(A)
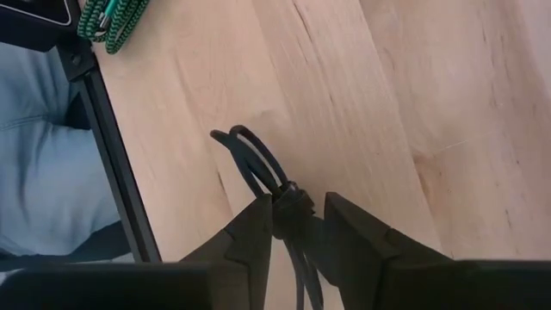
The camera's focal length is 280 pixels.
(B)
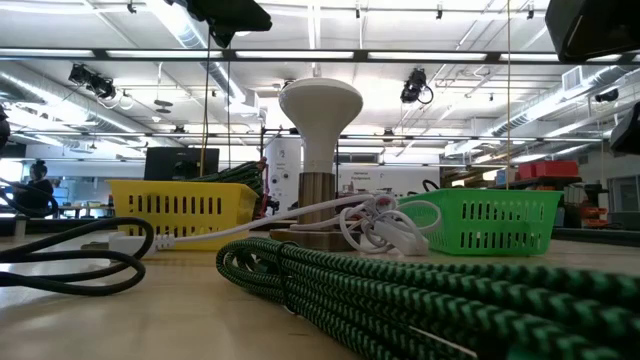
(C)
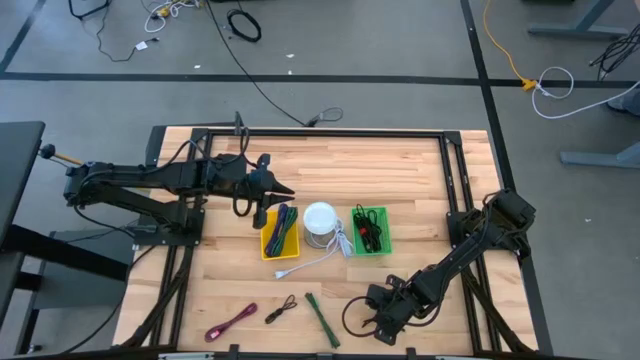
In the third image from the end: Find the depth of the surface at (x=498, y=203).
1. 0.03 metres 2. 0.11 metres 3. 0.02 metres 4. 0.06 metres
2

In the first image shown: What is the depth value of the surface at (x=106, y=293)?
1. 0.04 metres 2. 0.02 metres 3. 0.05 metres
1

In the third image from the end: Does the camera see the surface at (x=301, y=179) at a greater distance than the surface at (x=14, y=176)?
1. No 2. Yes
1

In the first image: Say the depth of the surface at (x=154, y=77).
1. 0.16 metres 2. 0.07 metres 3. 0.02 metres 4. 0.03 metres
1

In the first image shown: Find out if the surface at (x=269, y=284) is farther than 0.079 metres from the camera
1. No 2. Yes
2

